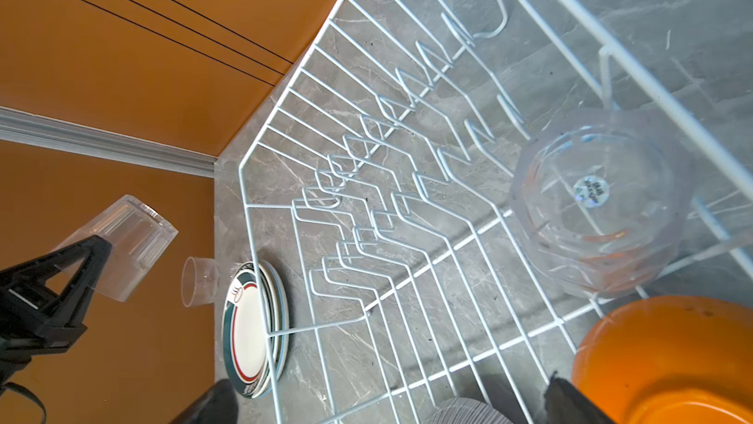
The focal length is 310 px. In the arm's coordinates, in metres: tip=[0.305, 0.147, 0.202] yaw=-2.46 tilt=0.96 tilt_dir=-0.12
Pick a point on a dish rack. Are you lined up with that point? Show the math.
Dish rack: at (399, 168)
Where the gripper would land, going straight down: (561, 324)
Gap right in the picture ≈ -0.162 m
Gap up in the picture ≈ 0.144 m
Picture right, in the arm's axes = (cos(yaw), sin(yaw)) = (cos(-2.46), sin(-2.46)) = (-0.777, -0.630)
Picture up, in the arm's axes = (-sin(yaw), cos(yaw)) = (0.630, -0.777)
Move = gap right × picture right + gap up × picture up = -0.162 × (-0.777, -0.630) + 0.144 × (0.630, -0.777) = (0.217, -0.010) m
Target = tip + move = (0.305, 0.147) + (0.217, -0.010) = (0.522, 0.137) m
Length of the move = √(0.217² + (-0.010)²) = 0.217 m
Lined up (within 0.02 m)? 0.217 ≥ 0.02, so no
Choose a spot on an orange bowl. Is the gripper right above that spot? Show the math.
Orange bowl: at (705, 377)
Where the gripper would land, going straight down: (561, 324)
Gap right in the picture ≈ 0.070 m
Gap up in the picture ≈ -0.006 m
Picture right, in the arm's axes = (cos(yaw), sin(yaw)) = (cos(-2.46), sin(-2.46)) = (-0.777, -0.630)
Picture up, in the arm's axes = (-sin(yaw), cos(yaw)) = (0.630, -0.777)
Move = gap right × picture right + gap up × picture up = 0.070 × (-0.777, -0.630) + (-0.006) × (0.630, -0.777) = (-0.058, -0.039) m
Target = tip + move = (0.305, 0.147) + (-0.058, -0.039) = (0.247, 0.108) m
Length of the move = √((-0.058)² + (-0.039)²) = 0.070 m
Lined up (within 0.02 m)? 0.070 ≥ 0.02, so no
